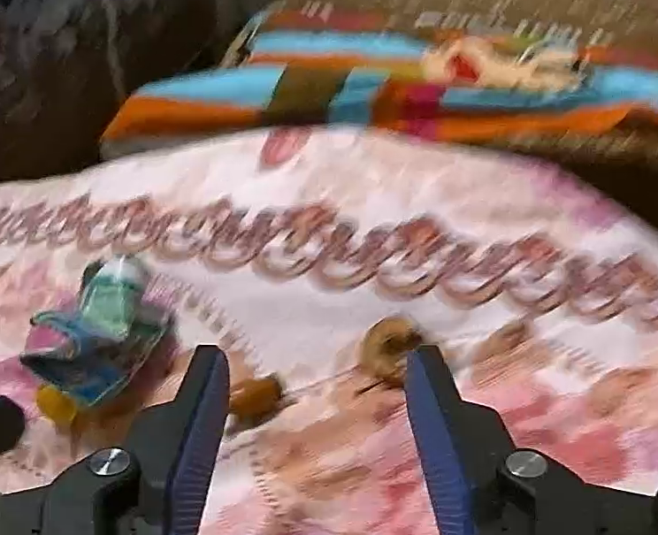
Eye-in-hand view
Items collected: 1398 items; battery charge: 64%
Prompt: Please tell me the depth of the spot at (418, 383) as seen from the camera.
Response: 0.114 meters

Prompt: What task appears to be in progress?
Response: Possibly picking up small items from a cloth.

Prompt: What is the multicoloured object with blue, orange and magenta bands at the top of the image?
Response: It appears to be a piece of striped fabric, such as a folded blanket or a cover.

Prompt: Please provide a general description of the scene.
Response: A two-fingered gripper is positioned above a pale cloth printed with a pink floral pattern and a decorative looping border. Several small brown items and a crumpled green and blue item lie on the cloth. Brightly striped fabric is visible in the background.

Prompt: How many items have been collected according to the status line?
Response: The status line reports that 1398 items have been collected.

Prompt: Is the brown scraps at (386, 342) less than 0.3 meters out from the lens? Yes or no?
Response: yes

